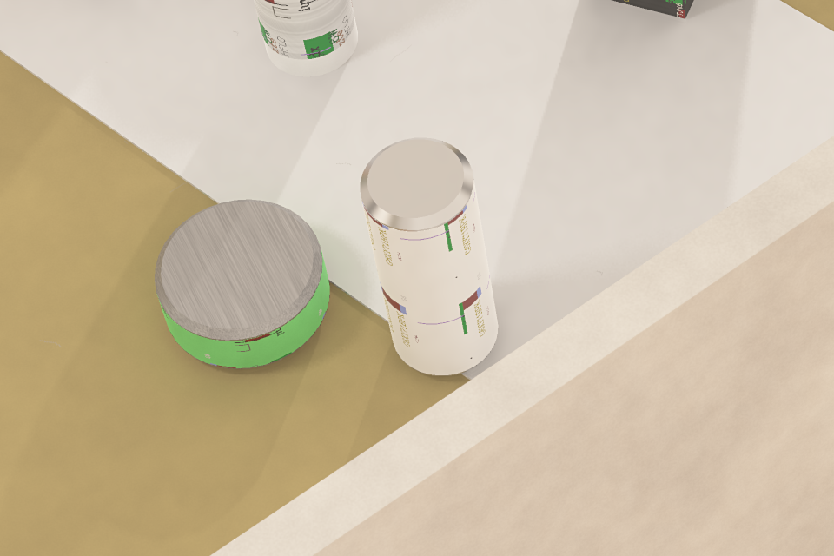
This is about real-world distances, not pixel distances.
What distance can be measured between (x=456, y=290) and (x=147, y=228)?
0.212 metres

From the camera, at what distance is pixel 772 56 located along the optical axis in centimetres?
151.6

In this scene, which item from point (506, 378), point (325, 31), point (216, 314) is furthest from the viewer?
point (325, 31)

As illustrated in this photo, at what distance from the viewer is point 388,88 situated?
1.533 metres

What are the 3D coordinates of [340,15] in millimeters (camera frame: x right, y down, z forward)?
(-40, -138, 1518)

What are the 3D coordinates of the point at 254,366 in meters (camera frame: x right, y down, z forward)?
(-0.081, 0.044, 1.436)

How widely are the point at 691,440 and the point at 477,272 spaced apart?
1.310 feet

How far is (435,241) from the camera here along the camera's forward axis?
1328 mm

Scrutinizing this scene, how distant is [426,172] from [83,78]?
30.0cm

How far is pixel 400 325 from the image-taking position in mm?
1397

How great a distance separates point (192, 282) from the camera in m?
1.433

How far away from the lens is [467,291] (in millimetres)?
1372

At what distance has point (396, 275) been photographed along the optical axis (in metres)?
1.357

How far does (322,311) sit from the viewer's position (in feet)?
4.742

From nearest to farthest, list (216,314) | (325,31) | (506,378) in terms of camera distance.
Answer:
(506,378) < (216,314) < (325,31)

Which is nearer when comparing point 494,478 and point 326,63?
point 494,478

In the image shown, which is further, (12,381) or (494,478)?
(12,381)

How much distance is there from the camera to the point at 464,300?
4.511ft

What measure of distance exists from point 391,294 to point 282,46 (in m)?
0.207

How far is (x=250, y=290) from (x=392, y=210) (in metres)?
0.132

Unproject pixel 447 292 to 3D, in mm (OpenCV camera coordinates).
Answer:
(15, 7, 1363)

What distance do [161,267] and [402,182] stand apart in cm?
16.9

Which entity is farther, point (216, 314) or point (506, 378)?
point (216, 314)
